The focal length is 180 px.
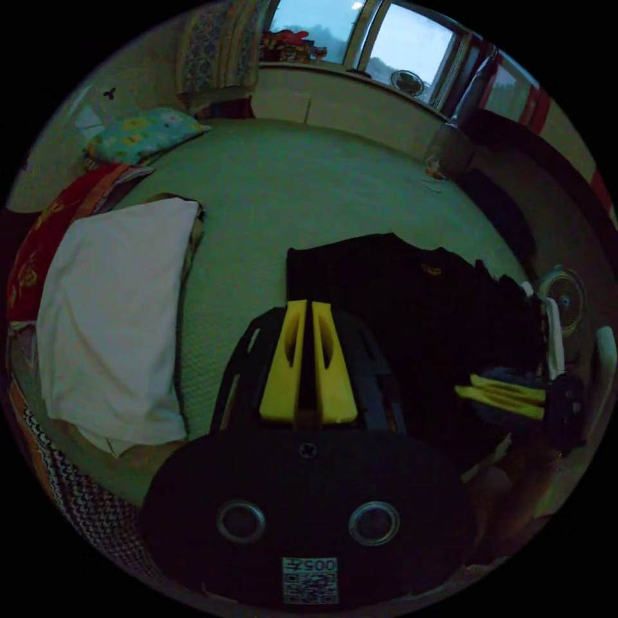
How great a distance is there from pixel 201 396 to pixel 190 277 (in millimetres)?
210

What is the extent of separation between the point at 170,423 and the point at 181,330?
5.84 inches

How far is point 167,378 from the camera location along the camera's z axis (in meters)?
0.20

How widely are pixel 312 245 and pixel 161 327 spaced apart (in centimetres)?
32.4

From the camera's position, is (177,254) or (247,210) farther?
(247,210)

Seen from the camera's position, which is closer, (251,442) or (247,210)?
(251,442)

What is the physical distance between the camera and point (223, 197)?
1.293 ft

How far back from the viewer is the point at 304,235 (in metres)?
0.39

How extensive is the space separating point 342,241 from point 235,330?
29.4cm

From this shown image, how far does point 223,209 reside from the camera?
1.224 ft

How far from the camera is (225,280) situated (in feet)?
1.00

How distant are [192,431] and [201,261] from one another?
302 millimetres

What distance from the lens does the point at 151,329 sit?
0.653ft

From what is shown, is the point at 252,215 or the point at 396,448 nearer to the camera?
the point at 396,448

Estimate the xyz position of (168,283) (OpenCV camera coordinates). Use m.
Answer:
(-0.228, -0.049, 0.232)

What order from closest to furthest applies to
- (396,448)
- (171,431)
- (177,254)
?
(396,448) → (171,431) → (177,254)

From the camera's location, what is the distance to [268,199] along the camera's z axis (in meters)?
0.42

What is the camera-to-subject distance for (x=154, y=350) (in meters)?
0.19

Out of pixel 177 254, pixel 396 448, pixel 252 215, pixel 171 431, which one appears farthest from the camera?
pixel 252 215

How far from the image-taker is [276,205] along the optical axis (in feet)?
1.37

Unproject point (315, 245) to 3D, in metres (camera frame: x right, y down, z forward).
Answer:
(0.007, -0.150, 0.379)

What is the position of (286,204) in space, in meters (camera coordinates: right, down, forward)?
(-0.066, -0.290, 0.426)

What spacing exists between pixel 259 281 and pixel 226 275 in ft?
0.21
